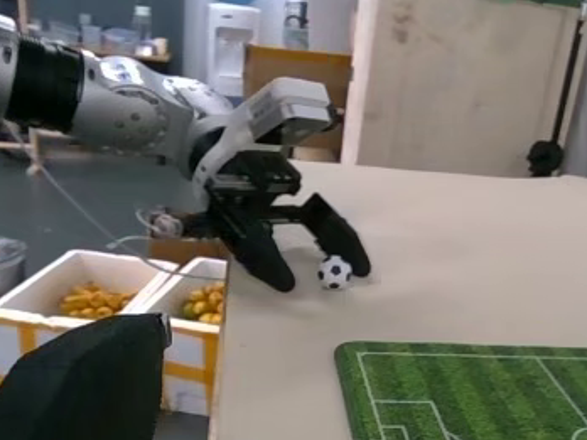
| estimated depth of point x=493, y=24 | 117.9 cm. |
| dist point x=150, y=391 to point x=7, y=68 | 38.4 cm. |
| farther one between point x=7, y=68 and point x=528, y=96 | Point x=528, y=96. |
| estimated depth of point x=463, y=32 | 118.2 cm. |
| camera range to point x=150, y=391 | 9.7 cm. |
| point x=289, y=130 depth | 46.2 cm. |
| distance camera to point x=98, y=327 | 8.8 cm. |
